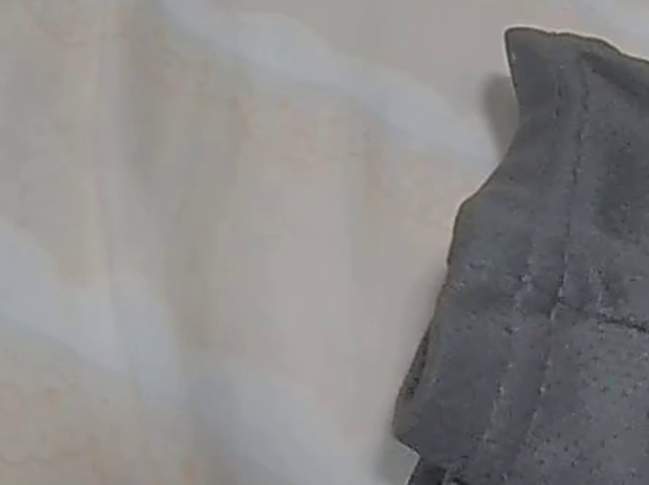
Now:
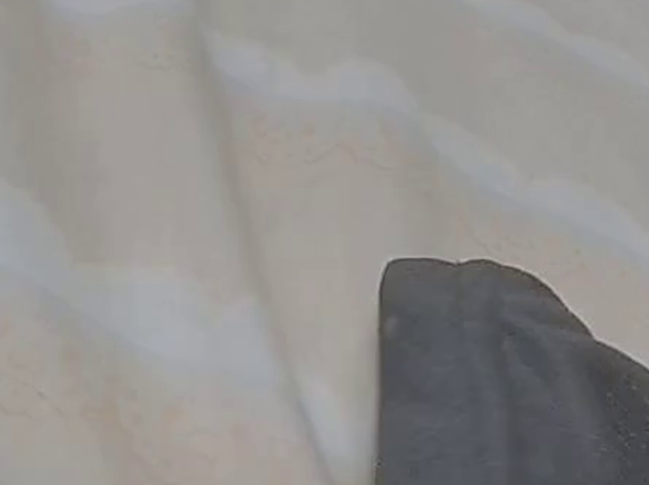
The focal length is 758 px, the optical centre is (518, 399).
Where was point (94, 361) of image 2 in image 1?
[316, 78]
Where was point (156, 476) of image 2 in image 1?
[370, 153]
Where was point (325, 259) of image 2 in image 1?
[475, 37]
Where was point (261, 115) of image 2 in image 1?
out of view
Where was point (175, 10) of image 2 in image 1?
out of view
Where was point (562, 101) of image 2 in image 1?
out of view
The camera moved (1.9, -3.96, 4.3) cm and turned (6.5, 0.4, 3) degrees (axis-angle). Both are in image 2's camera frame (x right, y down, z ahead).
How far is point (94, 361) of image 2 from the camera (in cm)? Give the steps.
Match in image 1: (316, 78)
Lens distortion: too large to triangulate
Estimated depth: about 10.3 cm
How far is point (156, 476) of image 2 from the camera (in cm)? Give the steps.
Match in image 1: (370, 153)
Lens distortion: too large to triangulate
Estimated depth: about 9.8 cm
